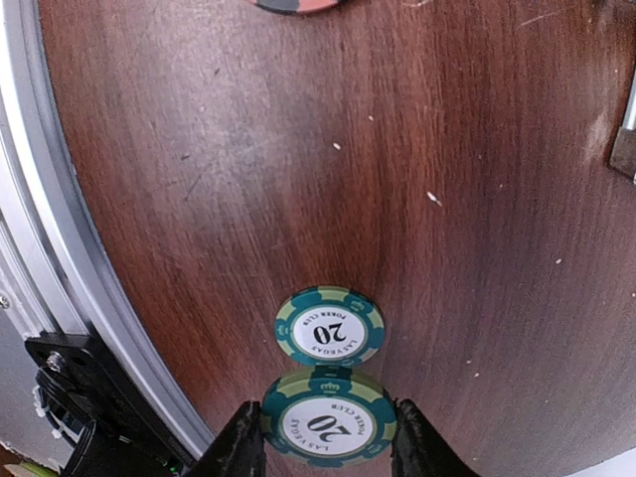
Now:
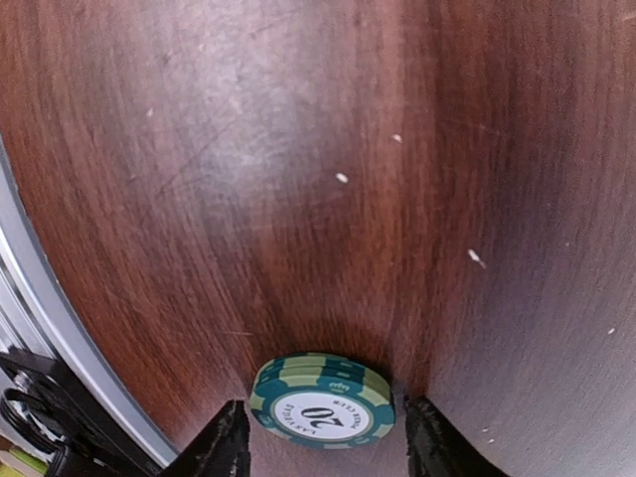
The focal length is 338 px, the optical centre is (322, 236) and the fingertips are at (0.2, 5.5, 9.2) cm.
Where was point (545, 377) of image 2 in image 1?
[509, 304]
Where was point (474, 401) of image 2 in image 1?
[454, 329]
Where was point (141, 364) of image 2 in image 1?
[176, 320]
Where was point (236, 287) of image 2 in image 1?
[263, 234]
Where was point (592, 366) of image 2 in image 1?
[550, 294]
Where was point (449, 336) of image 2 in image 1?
[423, 263]
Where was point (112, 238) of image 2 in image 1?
[164, 205]
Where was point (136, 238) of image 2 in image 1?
[185, 202]
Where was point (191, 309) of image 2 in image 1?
[226, 258]
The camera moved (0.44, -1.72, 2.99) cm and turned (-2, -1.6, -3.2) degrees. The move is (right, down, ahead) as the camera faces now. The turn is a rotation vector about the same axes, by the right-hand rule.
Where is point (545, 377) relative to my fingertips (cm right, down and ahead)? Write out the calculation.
In image 1: (509, 304)
Lens distortion: too large to triangulate
Estimated depth: about 8.1 cm
Right of the camera: about 6.8 cm
Down from the camera: about 4.3 cm
Offset = (right, down, depth) - fingertips = (6.8, 4.3, 8.1) - (0.2, 5.5, 9.2) = (6.6, -1.2, -1.1) cm
Would closing now pinch that exact spot? no
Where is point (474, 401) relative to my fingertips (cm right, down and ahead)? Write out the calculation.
In image 1: (454, 329)
Lens distortion: too large to triangulate
Estimated depth: about 8.8 cm
Right of the camera: about 4.7 cm
Down from the camera: about 5.1 cm
Offset = (right, down, depth) - fingertips = (4.7, 5.1, 8.8) - (0.2, 5.5, 9.2) = (4.5, -0.4, -0.4) cm
Would closing now pinch that exact spot? maybe
